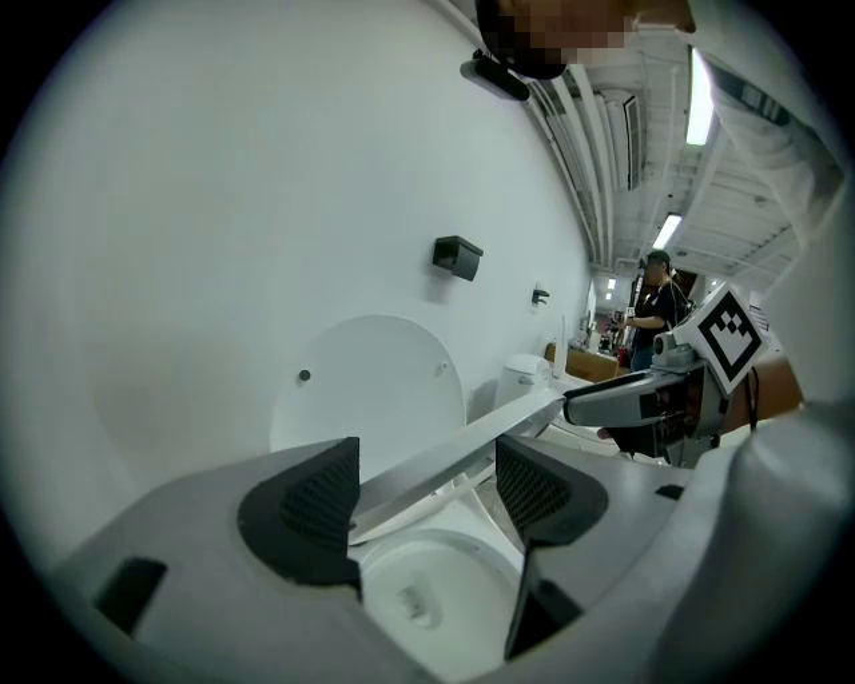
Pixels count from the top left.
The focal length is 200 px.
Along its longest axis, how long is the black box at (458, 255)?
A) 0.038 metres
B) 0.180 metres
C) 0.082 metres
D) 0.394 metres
B
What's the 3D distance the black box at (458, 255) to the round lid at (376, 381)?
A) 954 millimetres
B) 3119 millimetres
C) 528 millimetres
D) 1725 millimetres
C
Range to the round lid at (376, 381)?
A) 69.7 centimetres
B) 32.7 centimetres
B
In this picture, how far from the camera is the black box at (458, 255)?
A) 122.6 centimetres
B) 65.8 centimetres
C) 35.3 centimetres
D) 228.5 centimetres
B
